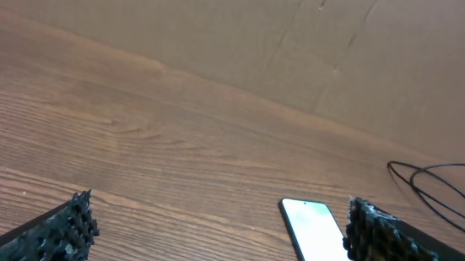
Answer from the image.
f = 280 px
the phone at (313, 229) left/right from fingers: Right: 0.110 m.
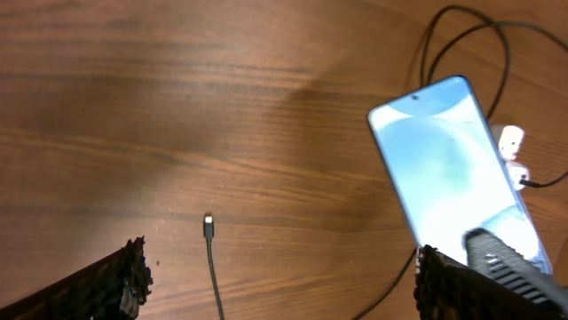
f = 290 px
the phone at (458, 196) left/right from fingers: Right: 0.126 m.
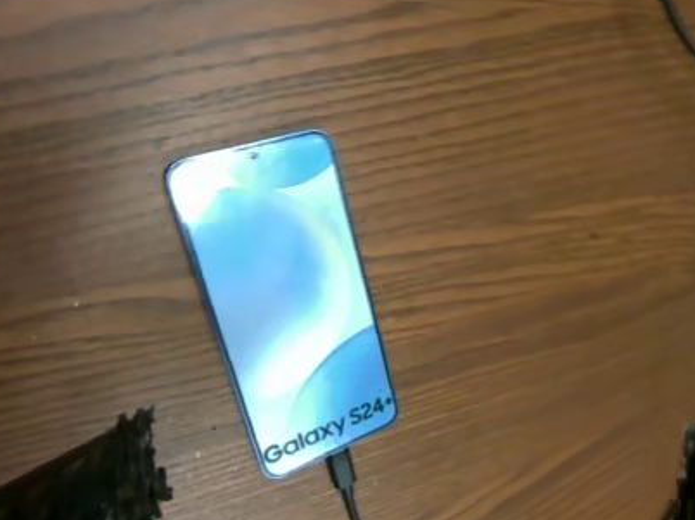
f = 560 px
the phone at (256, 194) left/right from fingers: Left: 0.075 m.
